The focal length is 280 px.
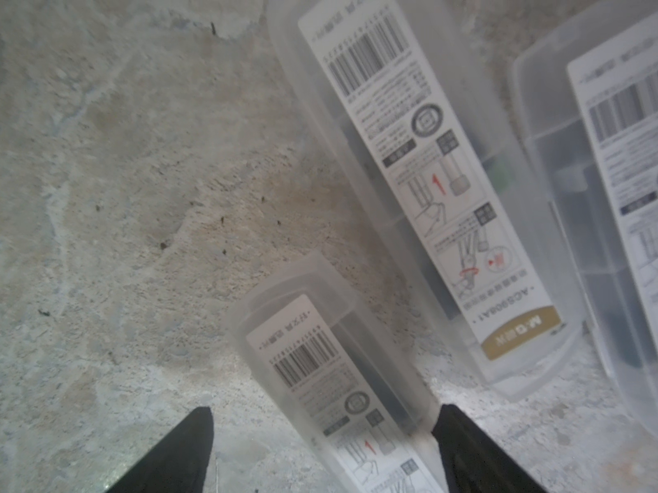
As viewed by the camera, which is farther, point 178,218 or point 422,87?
point 178,218

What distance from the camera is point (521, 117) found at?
0.276 feet

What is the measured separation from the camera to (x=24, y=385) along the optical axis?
11.3 cm

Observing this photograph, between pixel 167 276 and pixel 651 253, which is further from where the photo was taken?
pixel 167 276

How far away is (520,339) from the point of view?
85 mm

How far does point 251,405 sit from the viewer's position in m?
0.11

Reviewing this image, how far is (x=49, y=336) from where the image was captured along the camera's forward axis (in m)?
0.11

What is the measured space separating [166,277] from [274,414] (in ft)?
0.22

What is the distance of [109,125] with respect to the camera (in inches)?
3.81

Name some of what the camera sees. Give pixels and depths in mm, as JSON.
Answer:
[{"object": "marble tabletop", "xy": [113, 192], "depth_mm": 100}]

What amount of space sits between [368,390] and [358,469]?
0.03 m

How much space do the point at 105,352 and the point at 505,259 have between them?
0.492 ft

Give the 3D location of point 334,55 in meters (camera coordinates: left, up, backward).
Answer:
(-0.002, 0.048, -0.077)

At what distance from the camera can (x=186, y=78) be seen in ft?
0.31

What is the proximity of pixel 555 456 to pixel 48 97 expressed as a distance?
0.23m

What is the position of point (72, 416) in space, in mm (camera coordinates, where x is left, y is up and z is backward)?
(110, -69, -114)

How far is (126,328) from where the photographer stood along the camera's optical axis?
0.11 metres
